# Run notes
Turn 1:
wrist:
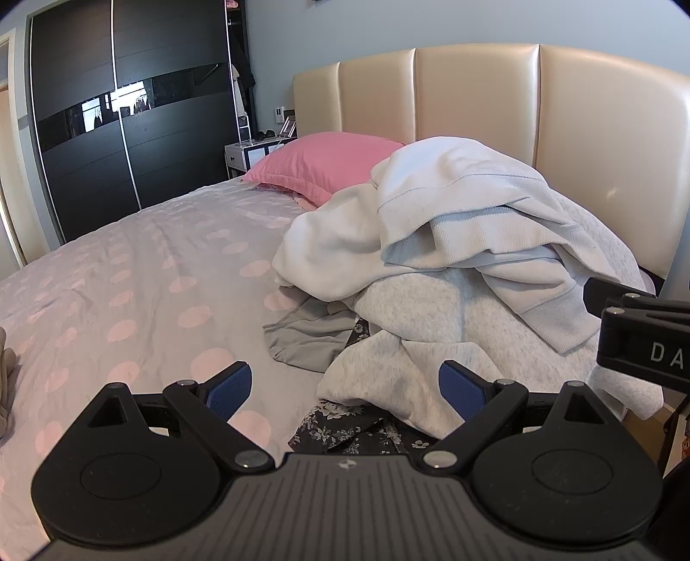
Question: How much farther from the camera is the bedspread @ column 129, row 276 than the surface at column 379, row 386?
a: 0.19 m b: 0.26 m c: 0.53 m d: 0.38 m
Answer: d

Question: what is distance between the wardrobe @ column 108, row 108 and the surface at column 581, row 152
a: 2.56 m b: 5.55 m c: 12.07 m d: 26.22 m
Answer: a

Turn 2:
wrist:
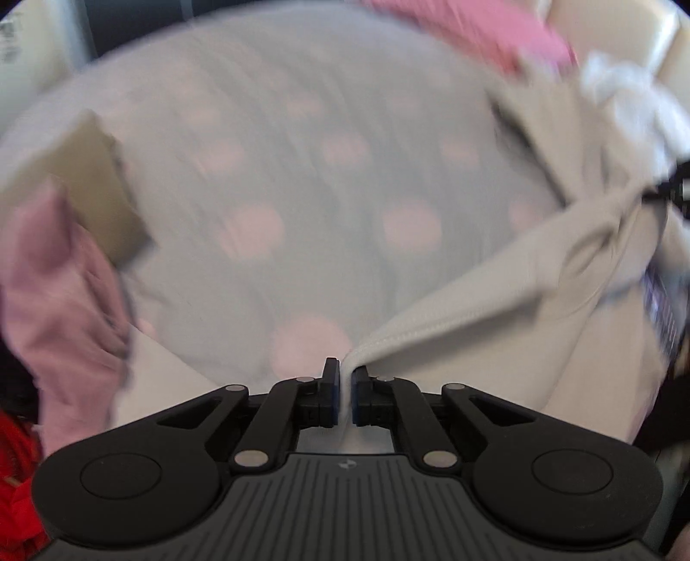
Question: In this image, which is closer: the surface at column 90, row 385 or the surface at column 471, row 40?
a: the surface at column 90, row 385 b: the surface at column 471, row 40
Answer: a

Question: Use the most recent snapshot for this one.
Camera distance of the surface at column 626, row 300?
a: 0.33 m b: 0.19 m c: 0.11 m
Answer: a

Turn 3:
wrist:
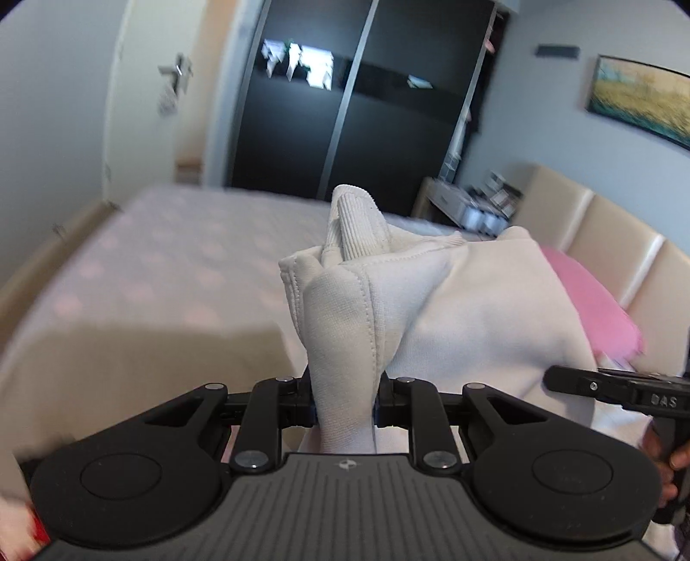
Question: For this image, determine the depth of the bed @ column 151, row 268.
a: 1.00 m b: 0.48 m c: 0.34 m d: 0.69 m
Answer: d

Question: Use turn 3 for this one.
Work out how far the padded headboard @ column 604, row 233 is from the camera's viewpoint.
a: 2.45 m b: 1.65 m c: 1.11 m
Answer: c

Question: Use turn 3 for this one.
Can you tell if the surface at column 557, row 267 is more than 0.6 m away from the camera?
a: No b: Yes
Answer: b

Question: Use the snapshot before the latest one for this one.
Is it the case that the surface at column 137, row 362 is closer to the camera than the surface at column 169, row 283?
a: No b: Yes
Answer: b

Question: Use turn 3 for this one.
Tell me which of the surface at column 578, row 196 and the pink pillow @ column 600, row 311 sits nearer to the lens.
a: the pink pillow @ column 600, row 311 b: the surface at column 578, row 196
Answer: a

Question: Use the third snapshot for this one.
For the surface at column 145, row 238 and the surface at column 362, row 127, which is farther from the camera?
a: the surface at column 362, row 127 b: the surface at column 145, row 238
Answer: a

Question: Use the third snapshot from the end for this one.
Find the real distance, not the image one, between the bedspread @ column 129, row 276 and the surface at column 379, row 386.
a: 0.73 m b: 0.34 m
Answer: a

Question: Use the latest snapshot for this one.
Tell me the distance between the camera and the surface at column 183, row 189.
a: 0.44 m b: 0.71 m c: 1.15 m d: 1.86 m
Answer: c

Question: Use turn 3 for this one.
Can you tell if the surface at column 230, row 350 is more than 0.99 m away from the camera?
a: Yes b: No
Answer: b

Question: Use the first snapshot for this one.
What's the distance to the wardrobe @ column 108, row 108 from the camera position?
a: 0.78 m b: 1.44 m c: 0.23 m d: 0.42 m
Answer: b

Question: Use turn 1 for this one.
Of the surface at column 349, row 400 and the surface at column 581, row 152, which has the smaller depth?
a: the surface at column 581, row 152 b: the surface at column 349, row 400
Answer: b

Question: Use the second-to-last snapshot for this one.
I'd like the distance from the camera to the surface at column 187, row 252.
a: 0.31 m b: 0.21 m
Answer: a

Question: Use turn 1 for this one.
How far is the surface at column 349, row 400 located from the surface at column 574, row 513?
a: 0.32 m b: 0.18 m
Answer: a

